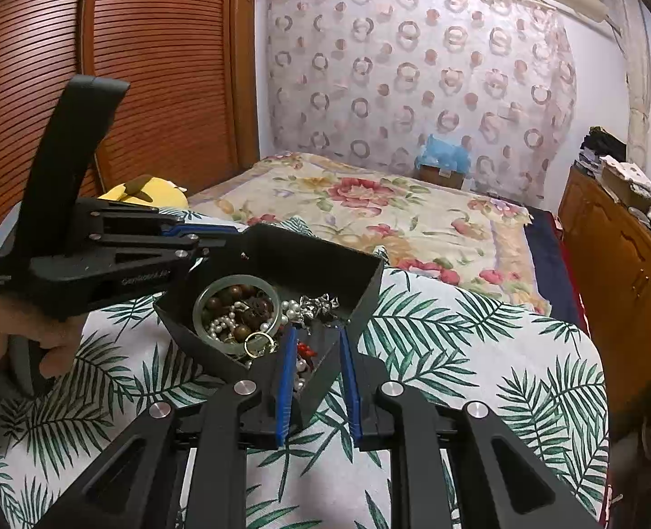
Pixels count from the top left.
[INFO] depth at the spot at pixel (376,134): 1.87 m
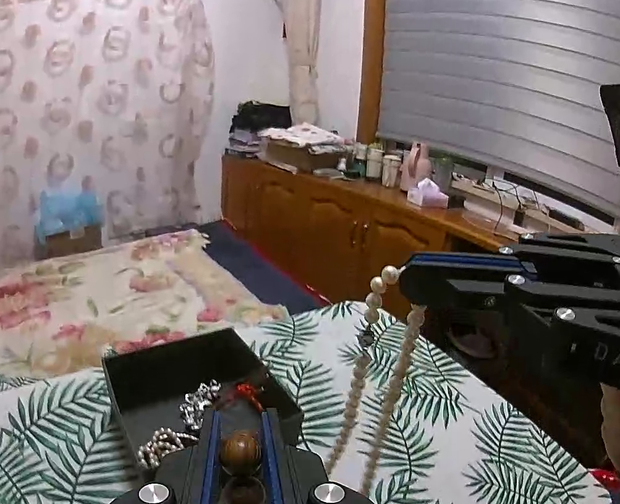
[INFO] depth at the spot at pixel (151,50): 1.80 m
